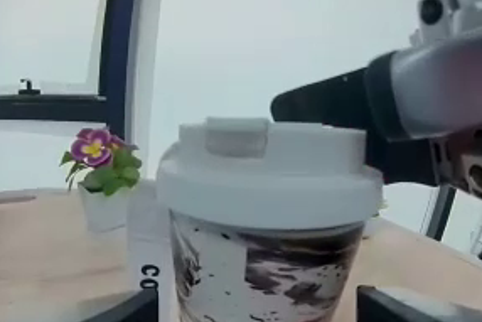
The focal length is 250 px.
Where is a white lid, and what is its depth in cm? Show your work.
Location: (297, 157)
Opposite edges: (267, 227), (272, 123)
Size in pixels = √((272 − 267)² + (227 − 123)²) = 104 px
True size ≈ 2.8 cm
Depth = focal length × true size ÷ size in pixels = 250 × 2.8 ÷ 104 = 6.7 cm
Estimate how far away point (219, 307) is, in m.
0.079
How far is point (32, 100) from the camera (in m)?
0.839
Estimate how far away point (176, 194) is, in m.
0.074
